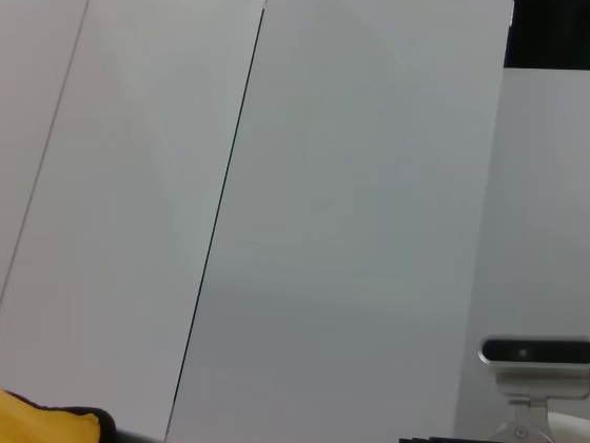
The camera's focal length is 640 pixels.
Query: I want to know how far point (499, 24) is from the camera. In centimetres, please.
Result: roughly 97.6 cm
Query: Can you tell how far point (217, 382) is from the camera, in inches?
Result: roughly 35.9 in
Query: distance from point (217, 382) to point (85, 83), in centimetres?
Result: roughly 45.8 cm
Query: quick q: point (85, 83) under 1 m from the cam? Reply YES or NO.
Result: YES
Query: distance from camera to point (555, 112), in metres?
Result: roughly 1.572 m
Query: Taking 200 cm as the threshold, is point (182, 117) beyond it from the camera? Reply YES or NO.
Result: NO
